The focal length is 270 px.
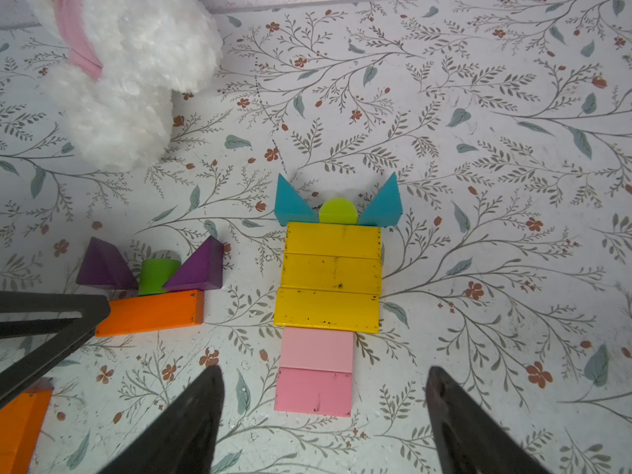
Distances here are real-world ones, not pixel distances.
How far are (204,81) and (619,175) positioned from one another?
421mm

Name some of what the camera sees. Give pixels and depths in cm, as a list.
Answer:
- lime cylinder (338, 211): 24.2 cm

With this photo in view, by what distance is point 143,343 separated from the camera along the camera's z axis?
0.819 ft

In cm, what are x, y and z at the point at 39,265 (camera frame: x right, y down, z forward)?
(-28.3, 2.7, 28.2)

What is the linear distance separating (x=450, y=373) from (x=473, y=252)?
10.4 cm

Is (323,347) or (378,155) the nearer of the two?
(323,347)

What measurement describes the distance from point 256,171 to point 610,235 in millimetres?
360

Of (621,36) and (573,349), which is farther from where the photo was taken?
(621,36)

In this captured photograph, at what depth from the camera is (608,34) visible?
31.8 cm

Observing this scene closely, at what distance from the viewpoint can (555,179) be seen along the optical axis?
0.872 ft

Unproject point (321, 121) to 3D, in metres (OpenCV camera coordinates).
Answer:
(0.007, -0.128, 0.311)

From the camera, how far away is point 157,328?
0.239 m

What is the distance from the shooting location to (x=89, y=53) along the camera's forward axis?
0.314 metres

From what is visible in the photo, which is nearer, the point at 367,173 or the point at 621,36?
the point at 367,173

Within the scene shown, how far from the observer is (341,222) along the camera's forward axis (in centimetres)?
25.2

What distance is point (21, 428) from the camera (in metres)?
0.222

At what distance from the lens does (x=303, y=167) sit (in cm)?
29.3

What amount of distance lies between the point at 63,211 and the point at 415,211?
1.249ft
